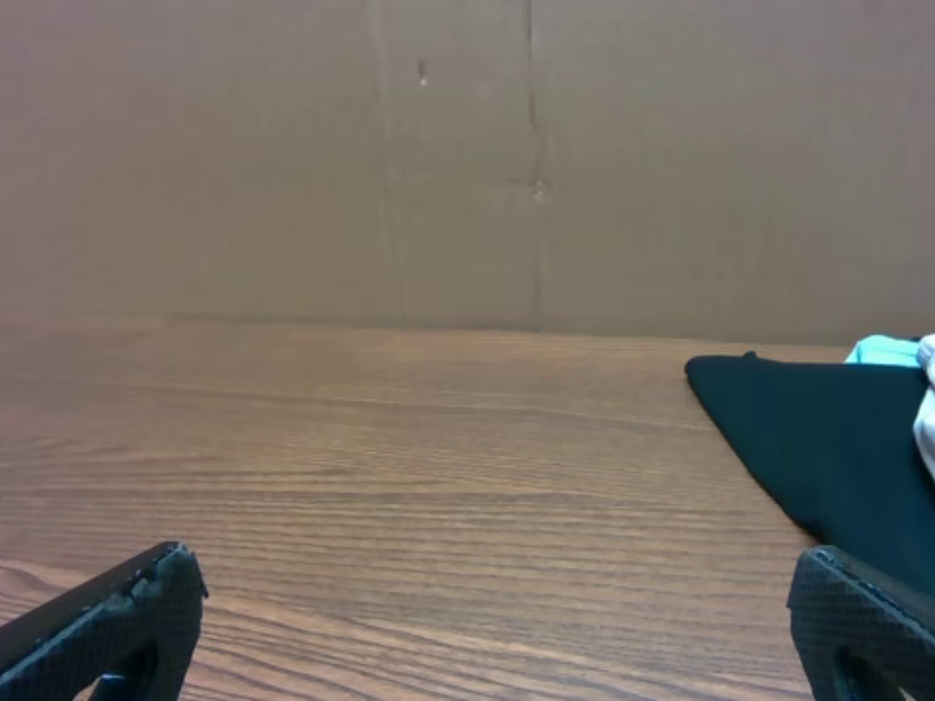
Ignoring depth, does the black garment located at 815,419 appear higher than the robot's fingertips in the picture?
Yes
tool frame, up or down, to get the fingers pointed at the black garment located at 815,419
Down
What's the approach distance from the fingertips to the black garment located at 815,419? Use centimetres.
31.8 centimetres
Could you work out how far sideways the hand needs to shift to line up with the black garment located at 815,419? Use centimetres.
Right 22.7 centimetres
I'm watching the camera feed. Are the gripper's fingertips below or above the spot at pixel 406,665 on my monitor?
Above
